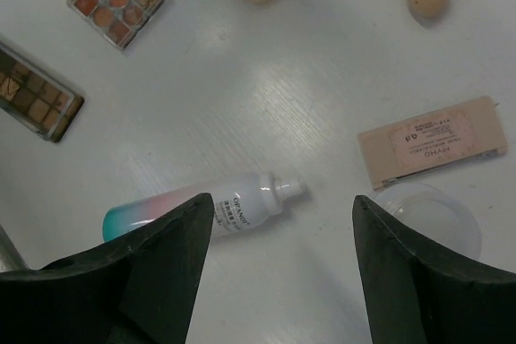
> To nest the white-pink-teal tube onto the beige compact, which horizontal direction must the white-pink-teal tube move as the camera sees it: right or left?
Right.
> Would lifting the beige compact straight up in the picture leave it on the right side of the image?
Yes.
